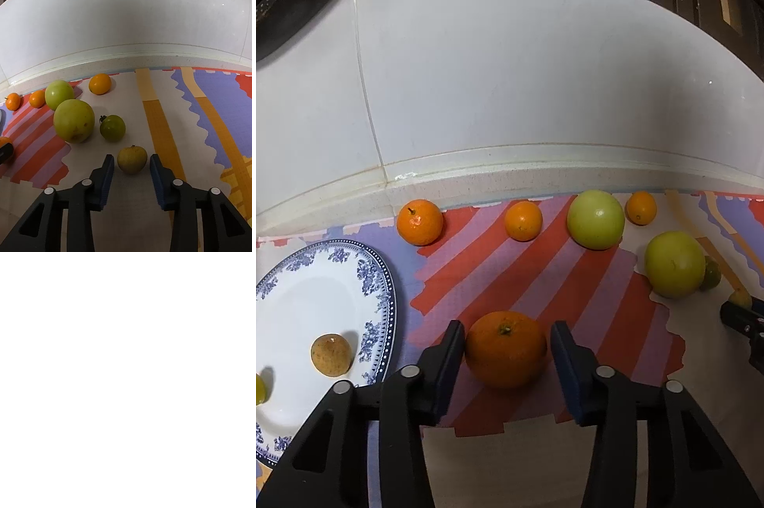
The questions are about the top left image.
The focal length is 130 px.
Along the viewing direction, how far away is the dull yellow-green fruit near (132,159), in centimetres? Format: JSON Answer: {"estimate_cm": 11.0}
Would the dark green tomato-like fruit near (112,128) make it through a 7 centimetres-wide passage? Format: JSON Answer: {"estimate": true}
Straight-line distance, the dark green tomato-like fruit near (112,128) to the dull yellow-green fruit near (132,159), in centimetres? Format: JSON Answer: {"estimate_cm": 4.2}
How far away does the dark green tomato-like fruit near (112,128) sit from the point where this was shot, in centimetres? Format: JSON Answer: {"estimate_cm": 13.5}
